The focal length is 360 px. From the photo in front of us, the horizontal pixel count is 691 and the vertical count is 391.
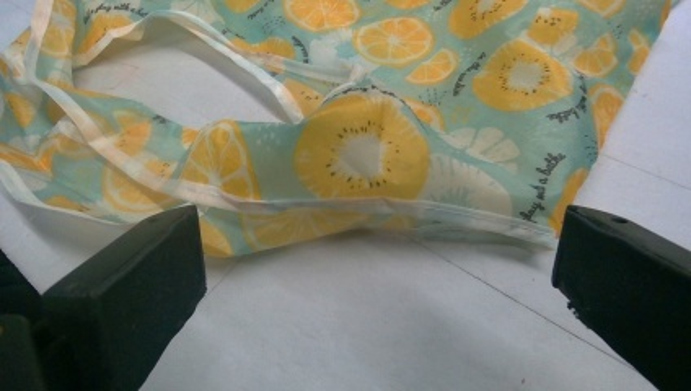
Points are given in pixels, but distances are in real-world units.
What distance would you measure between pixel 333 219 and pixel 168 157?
3.74 inches

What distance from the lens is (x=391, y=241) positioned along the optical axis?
15.0cm

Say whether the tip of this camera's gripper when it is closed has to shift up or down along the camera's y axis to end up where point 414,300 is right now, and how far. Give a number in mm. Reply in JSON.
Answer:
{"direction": "down", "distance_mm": 34}

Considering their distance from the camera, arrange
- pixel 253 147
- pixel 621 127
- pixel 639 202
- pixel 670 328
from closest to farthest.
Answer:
pixel 670 328 < pixel 253 147 < pixel 639 202 < pixel 621 127

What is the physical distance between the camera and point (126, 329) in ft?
0.198

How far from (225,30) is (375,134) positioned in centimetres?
16.3

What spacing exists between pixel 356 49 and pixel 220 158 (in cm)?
12.8

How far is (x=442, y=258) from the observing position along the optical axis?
0.145 metres

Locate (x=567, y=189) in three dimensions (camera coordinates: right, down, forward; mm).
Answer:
(91, -2, 144)

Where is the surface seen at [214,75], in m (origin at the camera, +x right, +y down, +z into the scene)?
(-0.080, -0.073, 0.217)

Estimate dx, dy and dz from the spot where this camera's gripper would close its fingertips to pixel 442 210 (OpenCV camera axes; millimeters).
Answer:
(26, -1, 16)

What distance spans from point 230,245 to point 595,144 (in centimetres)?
16.4

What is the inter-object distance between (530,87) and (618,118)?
55mm

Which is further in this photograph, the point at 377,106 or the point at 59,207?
the point at 59,207

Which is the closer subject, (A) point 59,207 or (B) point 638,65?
(A) point 59,207

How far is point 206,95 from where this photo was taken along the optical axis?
8.20 inches

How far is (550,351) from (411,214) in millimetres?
68

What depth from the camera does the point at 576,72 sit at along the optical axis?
6.81 inches

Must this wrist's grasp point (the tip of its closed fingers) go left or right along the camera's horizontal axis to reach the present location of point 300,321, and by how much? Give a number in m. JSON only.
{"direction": "left", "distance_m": 0.026}

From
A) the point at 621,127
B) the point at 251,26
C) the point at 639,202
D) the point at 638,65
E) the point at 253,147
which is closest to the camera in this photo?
the point at 253,147

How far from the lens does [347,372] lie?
12.5cm

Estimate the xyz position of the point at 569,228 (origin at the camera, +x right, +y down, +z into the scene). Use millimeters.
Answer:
(54, 8, 85)

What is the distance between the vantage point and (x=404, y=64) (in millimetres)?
210

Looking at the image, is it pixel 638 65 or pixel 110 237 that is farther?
pixel 638 65

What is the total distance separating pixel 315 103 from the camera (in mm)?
188

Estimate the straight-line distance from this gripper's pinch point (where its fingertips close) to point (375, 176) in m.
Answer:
0.016

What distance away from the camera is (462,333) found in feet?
0.424
